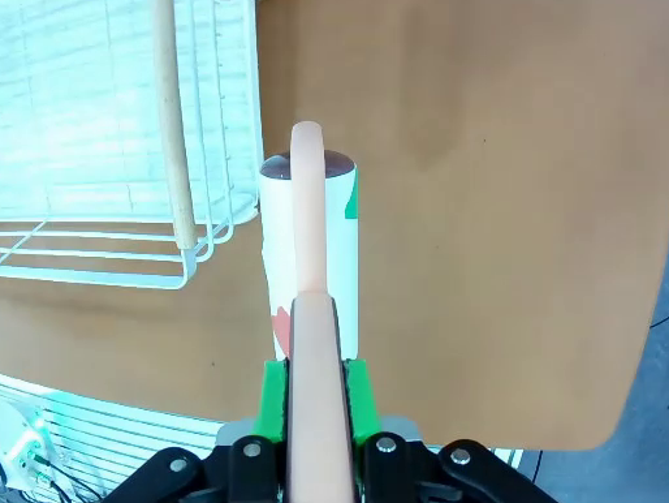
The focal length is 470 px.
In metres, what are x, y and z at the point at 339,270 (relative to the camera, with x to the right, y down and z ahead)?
(0.002, 0.007, 0.185)

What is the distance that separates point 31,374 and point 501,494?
2.297ft

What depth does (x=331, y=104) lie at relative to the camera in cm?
39.4

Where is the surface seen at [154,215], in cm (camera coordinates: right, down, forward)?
(-18.3, -3.8, 45.7)

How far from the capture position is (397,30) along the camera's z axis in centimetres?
36.4

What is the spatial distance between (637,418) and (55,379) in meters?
1.706

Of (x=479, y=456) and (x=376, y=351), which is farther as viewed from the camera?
(x=376, y=351)

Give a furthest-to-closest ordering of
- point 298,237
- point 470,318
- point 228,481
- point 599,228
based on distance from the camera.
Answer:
point 470,318 → point 599,228 → point 298,237 → point 228,481

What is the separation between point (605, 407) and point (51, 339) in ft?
2.269

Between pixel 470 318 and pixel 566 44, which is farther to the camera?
pixel 470 318

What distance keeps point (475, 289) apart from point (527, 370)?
0.354 ft

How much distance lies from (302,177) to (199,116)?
0.280 m

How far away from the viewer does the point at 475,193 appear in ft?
1.305

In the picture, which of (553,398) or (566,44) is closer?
(566,44)

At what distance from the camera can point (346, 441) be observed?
0.116 meters

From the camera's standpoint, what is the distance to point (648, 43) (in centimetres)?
32.3

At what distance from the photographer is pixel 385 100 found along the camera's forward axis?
385 millimetres

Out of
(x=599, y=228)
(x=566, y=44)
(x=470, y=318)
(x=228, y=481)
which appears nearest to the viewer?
(x=228, y=481)

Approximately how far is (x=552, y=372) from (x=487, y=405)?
0.078 m

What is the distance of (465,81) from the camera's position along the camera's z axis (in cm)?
36.8

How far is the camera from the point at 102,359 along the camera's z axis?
1.766 ft

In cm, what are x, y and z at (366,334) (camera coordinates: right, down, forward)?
(3.2, 8.1, 46.2)

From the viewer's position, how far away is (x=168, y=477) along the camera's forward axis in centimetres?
9.7
